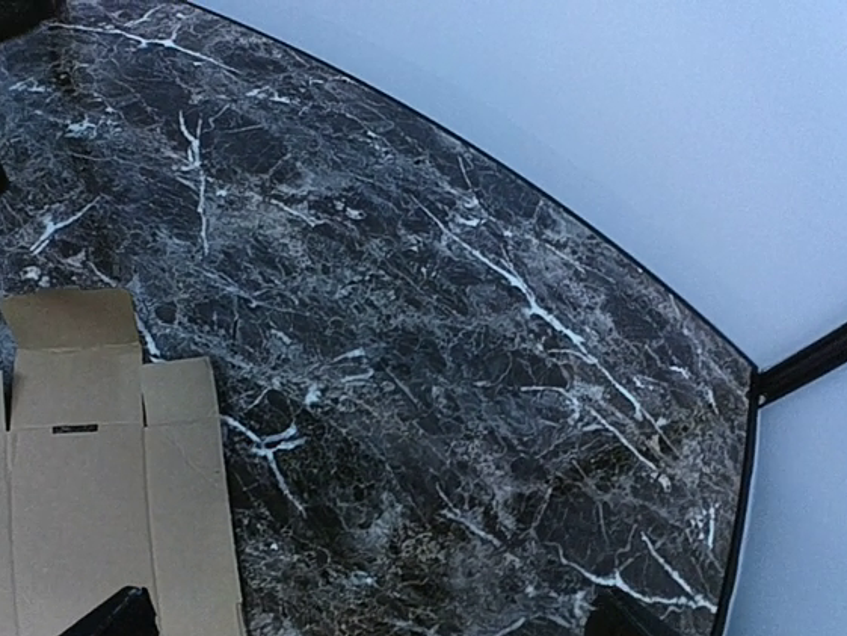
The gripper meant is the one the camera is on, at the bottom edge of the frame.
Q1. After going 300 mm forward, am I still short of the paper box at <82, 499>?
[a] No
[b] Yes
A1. [a] No

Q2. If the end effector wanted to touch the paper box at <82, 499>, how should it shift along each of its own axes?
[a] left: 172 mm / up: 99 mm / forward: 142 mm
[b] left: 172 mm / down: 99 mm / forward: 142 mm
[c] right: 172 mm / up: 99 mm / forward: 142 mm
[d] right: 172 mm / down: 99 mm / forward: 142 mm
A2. [b] left: 172 mm / down: 99 mm / forward: 142 mm

